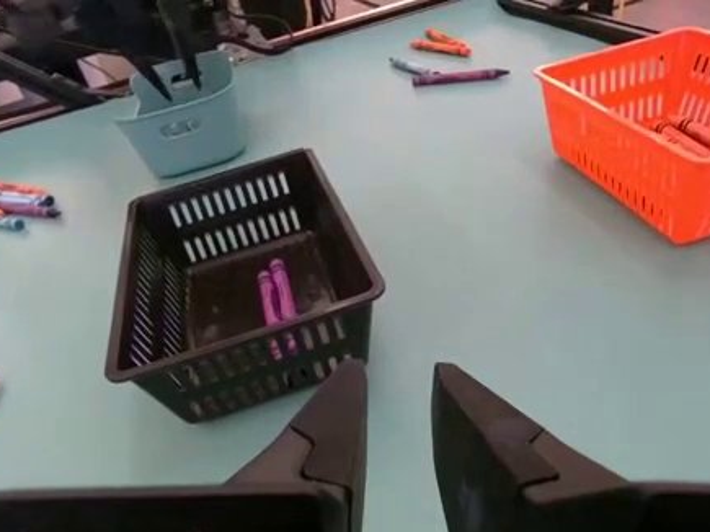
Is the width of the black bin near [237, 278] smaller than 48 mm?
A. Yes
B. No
B

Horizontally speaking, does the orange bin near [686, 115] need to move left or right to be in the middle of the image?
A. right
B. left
B

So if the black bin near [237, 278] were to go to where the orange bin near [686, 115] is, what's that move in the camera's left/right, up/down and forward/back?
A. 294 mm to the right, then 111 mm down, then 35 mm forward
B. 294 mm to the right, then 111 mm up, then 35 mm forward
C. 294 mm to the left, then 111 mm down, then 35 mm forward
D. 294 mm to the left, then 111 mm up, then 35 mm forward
B

